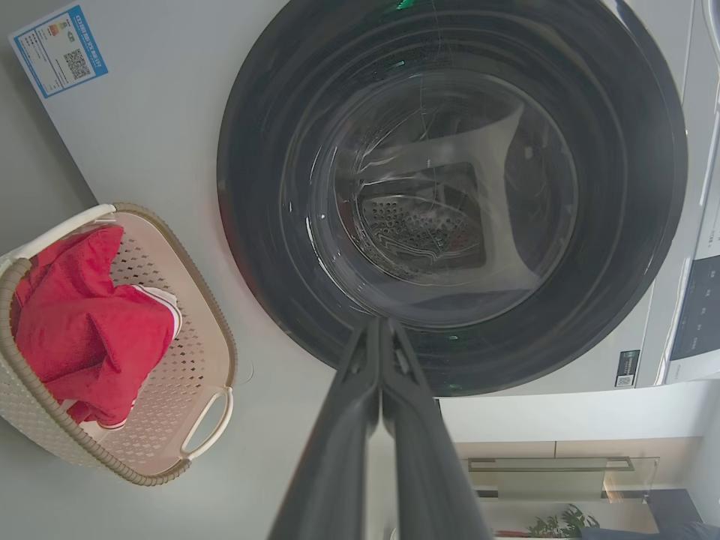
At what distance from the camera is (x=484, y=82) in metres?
0.35

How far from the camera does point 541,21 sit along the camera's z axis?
0.29 metres

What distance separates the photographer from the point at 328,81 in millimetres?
353

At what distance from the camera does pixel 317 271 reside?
451mm

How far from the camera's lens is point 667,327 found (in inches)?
16.07

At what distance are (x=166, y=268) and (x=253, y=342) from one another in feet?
0.47

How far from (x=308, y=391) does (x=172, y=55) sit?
1.438 ft

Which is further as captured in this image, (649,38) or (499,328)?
(499,328)

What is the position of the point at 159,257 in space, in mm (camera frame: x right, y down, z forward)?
(-236, -14, 436)

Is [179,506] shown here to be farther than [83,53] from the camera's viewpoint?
Yes

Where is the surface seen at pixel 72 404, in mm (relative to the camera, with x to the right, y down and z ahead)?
(-274, 128, 341)

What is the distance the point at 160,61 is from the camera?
358mm

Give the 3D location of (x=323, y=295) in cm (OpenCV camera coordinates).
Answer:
(-4.4, 3.4, 45.2)

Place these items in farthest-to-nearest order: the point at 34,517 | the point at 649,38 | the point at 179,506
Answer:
the point at 179,506
the point at 34,517
the point at 649,38

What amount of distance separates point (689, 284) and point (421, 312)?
30.0 centimetres

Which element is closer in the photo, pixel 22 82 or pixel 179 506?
pixel 22 82

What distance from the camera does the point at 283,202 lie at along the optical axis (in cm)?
41.1

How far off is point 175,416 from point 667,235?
580 millimetres

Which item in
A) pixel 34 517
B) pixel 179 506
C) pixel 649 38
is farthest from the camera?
pixel 179 506

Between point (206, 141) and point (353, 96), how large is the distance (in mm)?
157

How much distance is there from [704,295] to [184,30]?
0.61 m

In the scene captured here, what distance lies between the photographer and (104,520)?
45.7 cm

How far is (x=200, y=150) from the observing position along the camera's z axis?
0.39m
